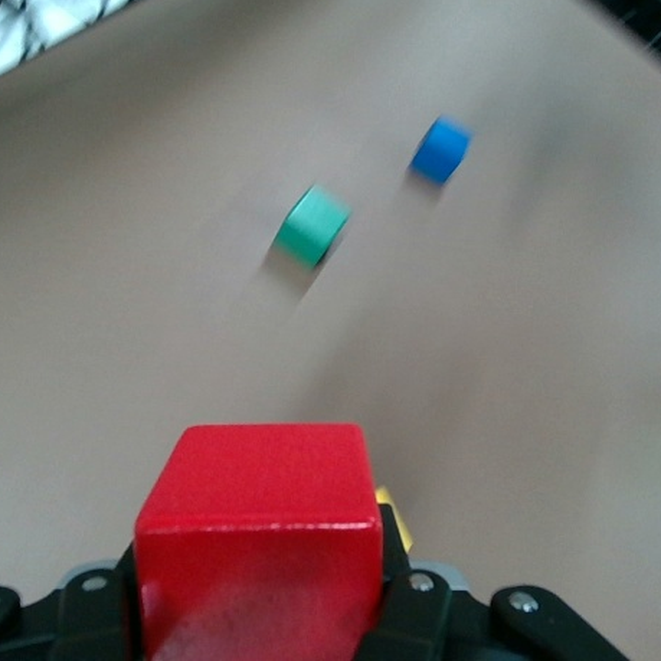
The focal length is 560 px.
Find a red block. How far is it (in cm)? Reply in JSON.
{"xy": [259, 527], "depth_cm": 11.0}
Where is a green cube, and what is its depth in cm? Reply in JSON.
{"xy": [313, 222], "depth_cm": 55.5}
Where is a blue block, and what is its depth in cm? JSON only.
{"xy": [444, 146], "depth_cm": 71.0}
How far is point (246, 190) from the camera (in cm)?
60.6
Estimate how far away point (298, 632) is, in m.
0.114
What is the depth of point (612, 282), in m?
0.769
